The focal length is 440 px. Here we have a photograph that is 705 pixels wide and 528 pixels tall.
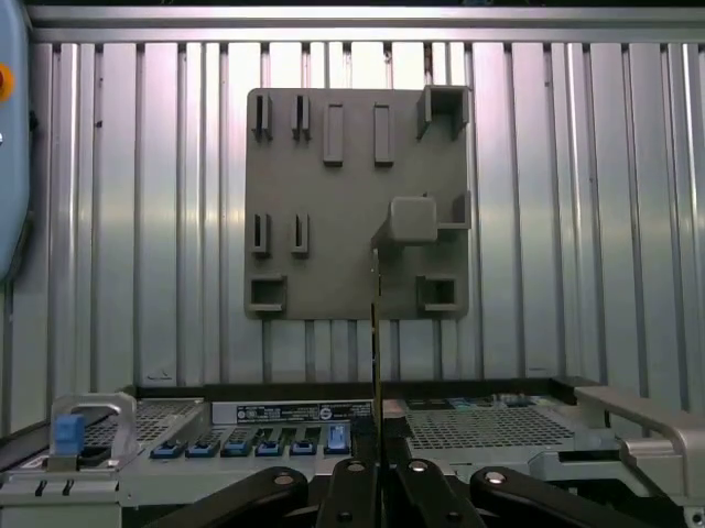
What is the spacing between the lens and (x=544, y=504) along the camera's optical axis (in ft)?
0.317

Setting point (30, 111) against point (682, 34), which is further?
point (682, 34)

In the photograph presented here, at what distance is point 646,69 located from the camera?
1.411 feet

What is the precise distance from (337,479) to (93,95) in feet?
1.478

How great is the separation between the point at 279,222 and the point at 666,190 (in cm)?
38.0

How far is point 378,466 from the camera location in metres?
0.120

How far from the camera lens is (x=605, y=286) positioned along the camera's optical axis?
417 mm

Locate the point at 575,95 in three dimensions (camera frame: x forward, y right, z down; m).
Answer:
(0.427, 0.221, -0.173)

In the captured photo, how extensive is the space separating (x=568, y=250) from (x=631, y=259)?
0.063 meters

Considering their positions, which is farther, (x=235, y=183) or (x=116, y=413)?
(x=235, y=183)

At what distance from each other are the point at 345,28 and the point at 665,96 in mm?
326

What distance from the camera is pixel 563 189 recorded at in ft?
1.383

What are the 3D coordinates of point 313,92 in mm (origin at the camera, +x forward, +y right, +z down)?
(411, -37, -167)

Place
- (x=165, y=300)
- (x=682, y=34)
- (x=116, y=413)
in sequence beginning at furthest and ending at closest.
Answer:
(x=682, y=34), (x=165, y=300), (x=116, y=413)

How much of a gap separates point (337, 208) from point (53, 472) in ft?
0.928

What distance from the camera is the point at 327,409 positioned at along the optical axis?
384 millimetres

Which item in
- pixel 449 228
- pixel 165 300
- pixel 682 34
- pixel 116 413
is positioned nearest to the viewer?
pixel 116 413

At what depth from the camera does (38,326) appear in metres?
0.400

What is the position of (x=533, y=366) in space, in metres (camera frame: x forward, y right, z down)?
(0.410, 0.171, 0.092)

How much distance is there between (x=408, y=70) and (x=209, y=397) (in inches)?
14.15

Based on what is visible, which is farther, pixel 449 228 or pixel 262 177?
pixel 262 177

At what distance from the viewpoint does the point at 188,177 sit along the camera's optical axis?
1.352 ft

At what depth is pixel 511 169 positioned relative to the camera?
42.2 centimetres
